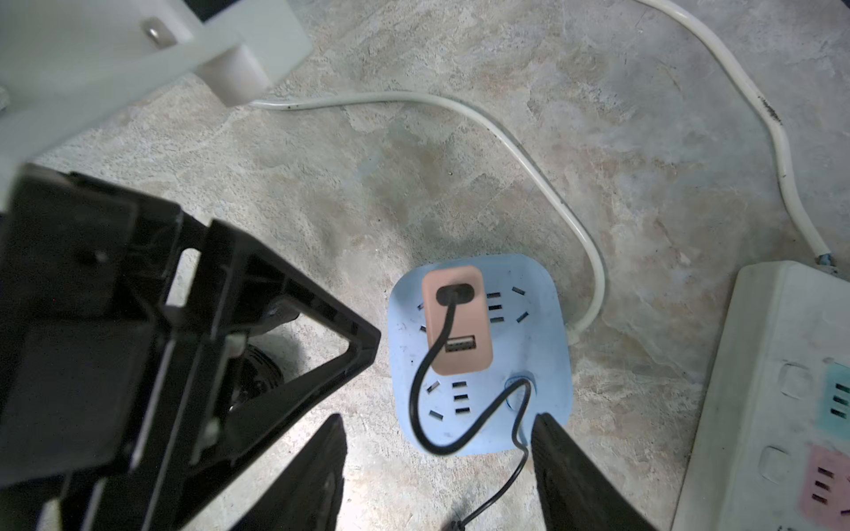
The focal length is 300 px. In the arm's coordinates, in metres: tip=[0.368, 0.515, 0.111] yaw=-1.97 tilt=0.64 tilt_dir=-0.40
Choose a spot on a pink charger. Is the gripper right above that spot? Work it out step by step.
Pink charger: at (459, 324)
Where the gripper would land: (433, 388)
Offset right in the image ≈ 0.011 m
Offset up in the image ≈ 0.032 m
Image right, in the arm's axes = (cos(yaw), sin(yaw)) = (cos(-1.97), sin(-1.97)) = (-0.389, -0.921)
Image up, in the arm's axes = (-sin(yaw), cos(yaw)) = (0.921, -0.389)
Move = offset right · image right + offset up · image up = 0.011 · (-0.389, -0.921) + 0.032 · (0.921, -0.389) = (0.025, -0.023) m
Target = tip + move = (0.368, 0.515) + (0.025, -0.023) = (0.393, 0.492) m
Distance to move = √(0.025² + (-0.023)²) = 0.034 m
Lined up (within 0.02 m)? 0.034 ≥ 0.02, so no
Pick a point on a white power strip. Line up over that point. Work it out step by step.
White power strip: at (758, 367)
Where the gripper would land: (433, 388)
Offset right in the image ≈ 0.175 m
Offset up in the image ≈ 0.011 m
Image right, in the arm's axes = (cos(yaw), sin(yaw)) = (cos(-1.97), sin(-1.97)) = (-0.389, -0.921)
Image up, in the arm's axes = (-sin(yaw), cos(yaw)) = (0.921, -0.389)
Move = offset right · image right + offset up · image up = 0.175 · (-0.389, -0.921) + 0.011 · (0.921, -0.389) = (-0.058, -0.165) m
Target = tip + move = (0.368, 0.515) + (-0.058, -0.165) = (0.310, 0.350) m
Distance to move = √((-0.058)² + (-0.165)²) = 0.175 m
Already lined up (within 0.02 m)? 0.175 ≥ 0.02, so no
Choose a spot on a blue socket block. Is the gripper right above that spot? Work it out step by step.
Blue socket block: at (523, 341)
Where the gripper would land: (433, 388)
Offset right in the image ≈ 0.049 m
Offset up in the image ≈ 0.023 m
Image right, in the arm's axes = (cos(yaw), sin(yaw)) = (cos(-1.97), sin(-1.97)) = (-0.389, -0.921)
Image up, in the arm's axes = (-sin(yaw), cos(yaw)) = (0.921, -0.389)
Move = offset right · image right + offset up · image up = 0.049 · (-0.389, -0.921) + 0.023 · (0.921, -0.389) = (0.002, -0.054) m
Target = tip + move = (0.368, 0.515) + (0.002, -0.054) = (0.370, 0.461) m
Distance to move = √(0.002² + (-0.054)²) = 0.054 m
Lined up (within 0.02 m)? 0.054 ≥ 0.02, so no
